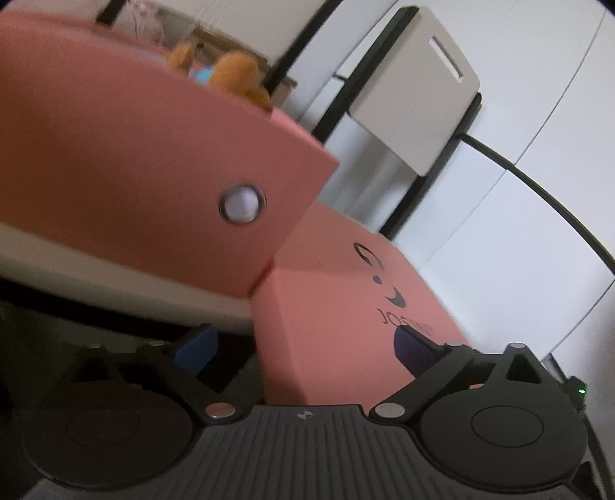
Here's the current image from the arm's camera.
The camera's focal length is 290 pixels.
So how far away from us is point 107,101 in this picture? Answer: 8.8 cm
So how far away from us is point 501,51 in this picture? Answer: 54.5 cm
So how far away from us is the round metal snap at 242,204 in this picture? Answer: 14.4 cm
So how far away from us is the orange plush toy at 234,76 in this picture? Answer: 23.1 cm
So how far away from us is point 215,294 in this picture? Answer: 18.0 cm
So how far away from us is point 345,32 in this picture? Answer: 107.3 cm
